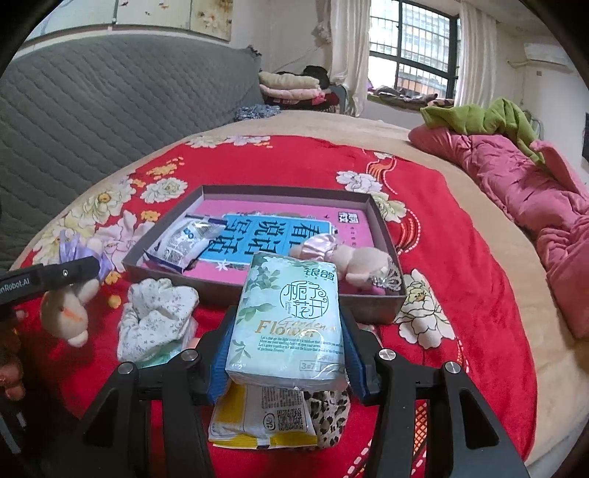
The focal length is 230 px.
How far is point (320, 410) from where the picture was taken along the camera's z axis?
0.122m

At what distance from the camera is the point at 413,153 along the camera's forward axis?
0.770 metres

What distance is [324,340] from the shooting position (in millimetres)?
95

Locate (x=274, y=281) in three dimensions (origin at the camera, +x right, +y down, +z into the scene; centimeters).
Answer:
(-0.9, 1.5, 11.9)

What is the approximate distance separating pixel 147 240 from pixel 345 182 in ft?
1.264

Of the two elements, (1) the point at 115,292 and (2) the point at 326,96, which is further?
(2) the point at 326,96

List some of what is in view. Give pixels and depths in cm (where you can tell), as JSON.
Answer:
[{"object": "small pink plush toy", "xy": [353, 263], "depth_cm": 20.8}, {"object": "pink quilt", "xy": [522, 183]}, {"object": "grey headboard", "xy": [92, 99]}, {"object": "yellow-edged packet", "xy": [265, 419], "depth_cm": 11.6}, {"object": "pink-and-blue book", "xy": [265, 228], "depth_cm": 31.6}, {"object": "shallow grey box", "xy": [387, 305], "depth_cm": 18.4}]

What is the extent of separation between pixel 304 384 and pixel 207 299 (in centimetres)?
14.9

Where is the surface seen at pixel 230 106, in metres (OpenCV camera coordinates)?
(-0.367, -0.890, 1.142)

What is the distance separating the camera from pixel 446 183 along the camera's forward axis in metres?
0.500

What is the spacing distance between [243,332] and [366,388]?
0.057 metres

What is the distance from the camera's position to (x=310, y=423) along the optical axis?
4.49 inches

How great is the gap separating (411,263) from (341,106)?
2.534 meters

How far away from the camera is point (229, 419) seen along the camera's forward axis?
0.120 metres

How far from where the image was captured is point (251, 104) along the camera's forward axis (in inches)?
55.51

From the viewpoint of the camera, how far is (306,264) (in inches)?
5.16

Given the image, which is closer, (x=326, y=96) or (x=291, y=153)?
(x=291, y=153)

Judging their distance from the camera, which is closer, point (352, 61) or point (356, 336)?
point (356, 336)
